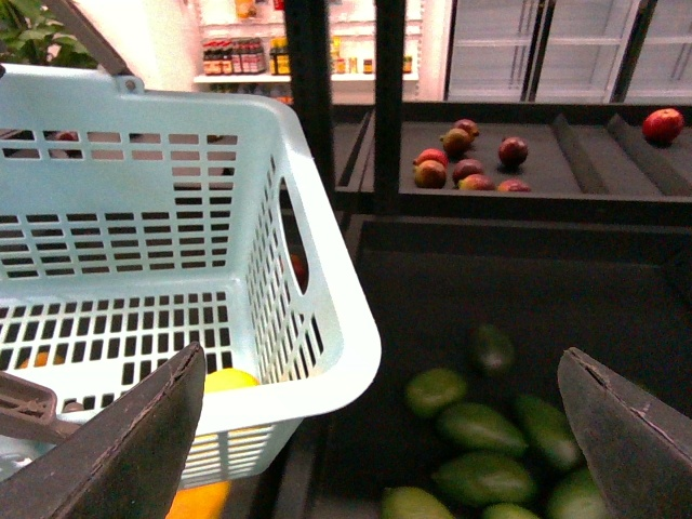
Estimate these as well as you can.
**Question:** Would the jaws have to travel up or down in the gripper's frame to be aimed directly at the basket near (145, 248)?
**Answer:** Down

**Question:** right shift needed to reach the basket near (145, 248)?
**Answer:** No

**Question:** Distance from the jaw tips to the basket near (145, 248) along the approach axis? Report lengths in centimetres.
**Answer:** 29.6 centimetres

